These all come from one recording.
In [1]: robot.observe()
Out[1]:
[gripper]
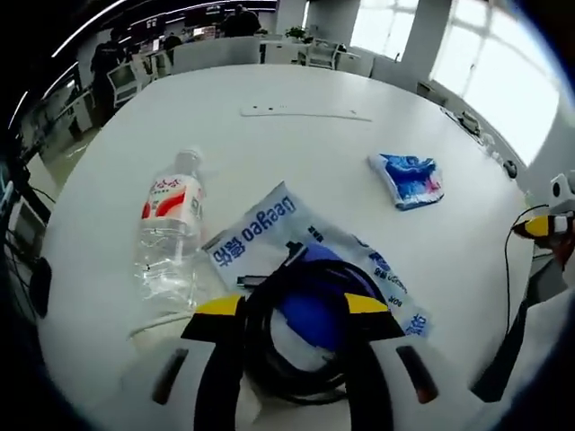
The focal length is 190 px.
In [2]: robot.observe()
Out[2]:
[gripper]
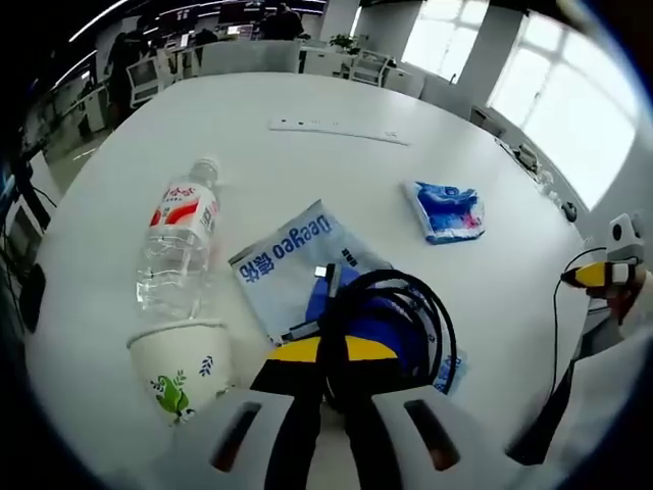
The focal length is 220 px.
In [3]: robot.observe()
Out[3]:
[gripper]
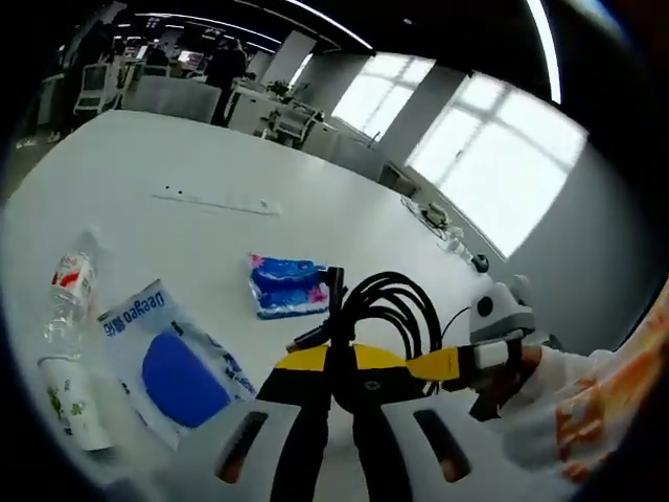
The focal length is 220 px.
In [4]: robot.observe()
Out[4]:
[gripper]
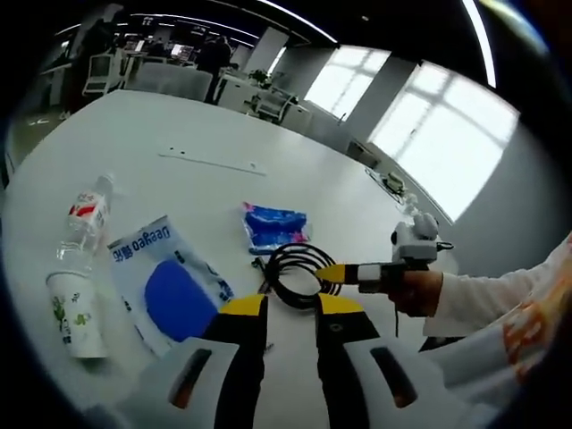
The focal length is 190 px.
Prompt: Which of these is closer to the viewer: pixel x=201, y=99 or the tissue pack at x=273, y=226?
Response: the tissue pack at x=273, y=226

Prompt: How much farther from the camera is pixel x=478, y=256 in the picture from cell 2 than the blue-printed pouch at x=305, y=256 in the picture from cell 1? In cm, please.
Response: 10.3 centimeters

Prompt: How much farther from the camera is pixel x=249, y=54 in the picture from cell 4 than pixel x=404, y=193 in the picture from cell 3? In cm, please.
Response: 142.5 centimeters

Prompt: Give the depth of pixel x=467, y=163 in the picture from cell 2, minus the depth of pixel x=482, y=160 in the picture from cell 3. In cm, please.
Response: -147.6 centimeters

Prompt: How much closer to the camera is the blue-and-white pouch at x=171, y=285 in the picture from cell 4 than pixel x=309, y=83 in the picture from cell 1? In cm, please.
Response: 32.1 centimeters

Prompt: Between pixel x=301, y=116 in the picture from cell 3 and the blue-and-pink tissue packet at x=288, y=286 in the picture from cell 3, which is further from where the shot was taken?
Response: pixel x=301, y=116 in the picture from cell 3

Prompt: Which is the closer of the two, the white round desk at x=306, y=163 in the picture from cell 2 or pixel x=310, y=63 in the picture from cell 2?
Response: the white round desk at x=306, y=163 in the picture from cell 2

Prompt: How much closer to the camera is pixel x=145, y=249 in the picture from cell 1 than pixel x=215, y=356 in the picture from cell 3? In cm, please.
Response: 8.6 centimeters

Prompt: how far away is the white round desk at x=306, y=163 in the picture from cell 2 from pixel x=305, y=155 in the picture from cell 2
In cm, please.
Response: 2.1 centimeters

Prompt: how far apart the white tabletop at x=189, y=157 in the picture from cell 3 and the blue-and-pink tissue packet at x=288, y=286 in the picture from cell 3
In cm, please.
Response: 45.5 centimeters

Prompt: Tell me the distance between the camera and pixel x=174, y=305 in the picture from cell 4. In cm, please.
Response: 16.2 centimeters

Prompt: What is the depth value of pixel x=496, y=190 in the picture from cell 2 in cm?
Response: 42.3 centimeters

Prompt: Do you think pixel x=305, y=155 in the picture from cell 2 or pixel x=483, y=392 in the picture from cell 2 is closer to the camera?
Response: pixel x=483, y=392 in the picture from cell 2

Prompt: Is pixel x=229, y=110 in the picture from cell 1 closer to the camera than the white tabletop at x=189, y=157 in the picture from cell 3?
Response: yes

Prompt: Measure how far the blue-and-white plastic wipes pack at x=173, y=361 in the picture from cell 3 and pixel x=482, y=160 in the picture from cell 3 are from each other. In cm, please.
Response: 270.9 centimeters

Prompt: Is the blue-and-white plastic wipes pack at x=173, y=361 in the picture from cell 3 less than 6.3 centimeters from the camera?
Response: no

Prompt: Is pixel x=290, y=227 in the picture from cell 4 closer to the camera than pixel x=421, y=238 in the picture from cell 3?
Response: yes

